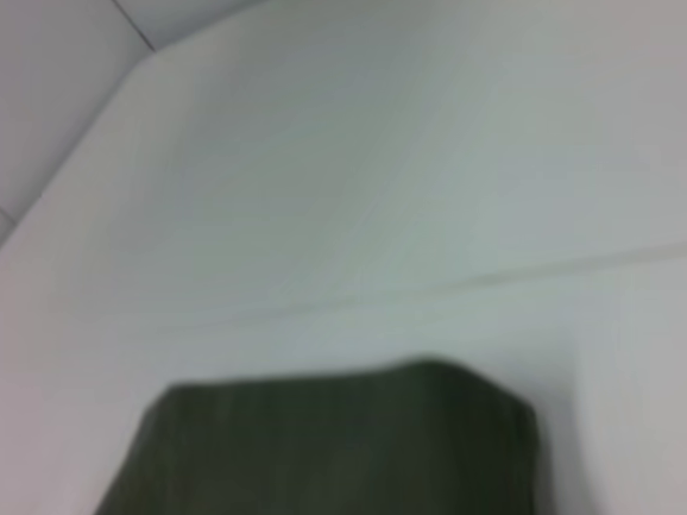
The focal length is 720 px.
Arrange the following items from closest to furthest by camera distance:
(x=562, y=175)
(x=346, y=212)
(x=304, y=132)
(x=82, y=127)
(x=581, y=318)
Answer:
(x=581, y=318) → (x=562, y=175) → (x=346, y=212) → (x=304, y=132) → (x=82, y=127)

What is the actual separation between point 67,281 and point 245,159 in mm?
224

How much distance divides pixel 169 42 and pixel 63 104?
0.661 feet

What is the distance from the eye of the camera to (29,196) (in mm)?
1004

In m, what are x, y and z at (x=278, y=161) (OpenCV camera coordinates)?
(-0.060, -0.089, 0.665)

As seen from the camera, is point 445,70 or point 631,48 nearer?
point 631,48

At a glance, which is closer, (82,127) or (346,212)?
(346,212)

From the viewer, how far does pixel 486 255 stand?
0.43 meters

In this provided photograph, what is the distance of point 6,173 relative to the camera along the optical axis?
98.1 cm

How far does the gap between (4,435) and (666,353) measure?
0.51 meters

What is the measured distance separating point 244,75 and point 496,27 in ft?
1.18

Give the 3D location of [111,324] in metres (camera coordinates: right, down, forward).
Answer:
(-0.201, 0.058, 0.628)

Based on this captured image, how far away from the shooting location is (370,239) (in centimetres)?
50.5

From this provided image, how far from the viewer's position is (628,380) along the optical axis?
324 mm

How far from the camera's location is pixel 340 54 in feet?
2.48

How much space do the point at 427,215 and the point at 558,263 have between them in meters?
0.12

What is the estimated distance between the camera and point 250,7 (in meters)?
1.05

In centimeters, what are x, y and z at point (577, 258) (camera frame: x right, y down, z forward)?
(12.6, 0.1, 38.9)

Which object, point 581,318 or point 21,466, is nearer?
point 581,318

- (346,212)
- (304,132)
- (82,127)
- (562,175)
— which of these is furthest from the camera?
(82,127)

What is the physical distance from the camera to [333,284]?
0.49 meters

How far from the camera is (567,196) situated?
0.43m

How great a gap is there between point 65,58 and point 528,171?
842mm
